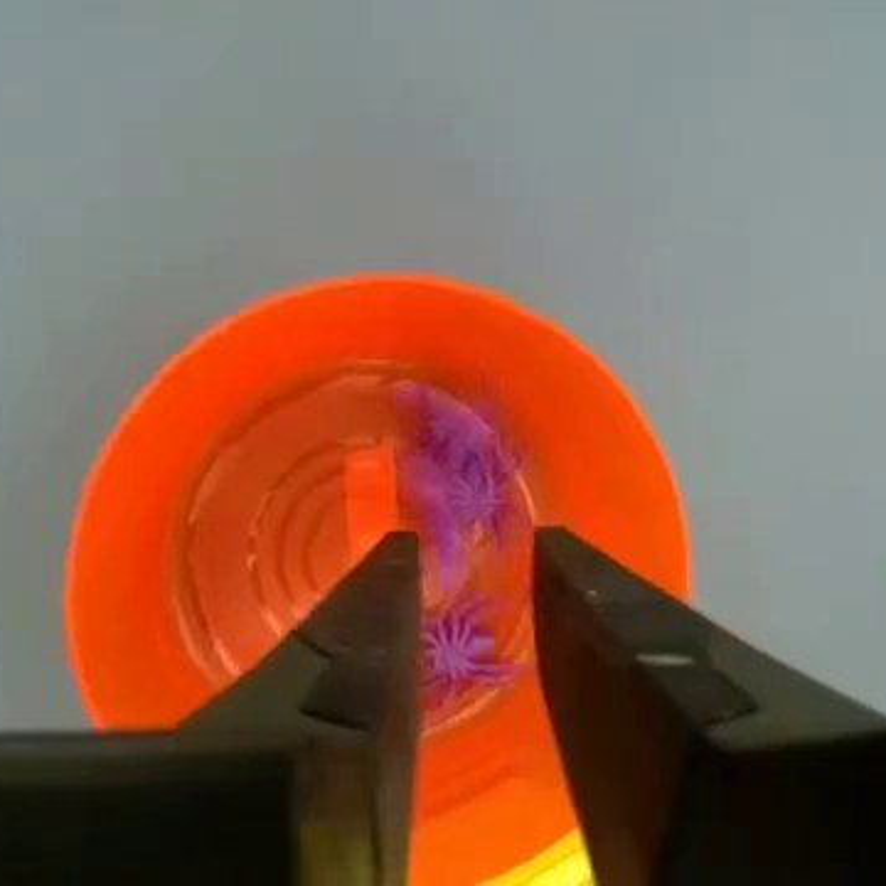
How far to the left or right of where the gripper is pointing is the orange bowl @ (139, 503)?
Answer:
left: 6.1 cm
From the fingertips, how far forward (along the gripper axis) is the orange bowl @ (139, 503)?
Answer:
5.1 cm
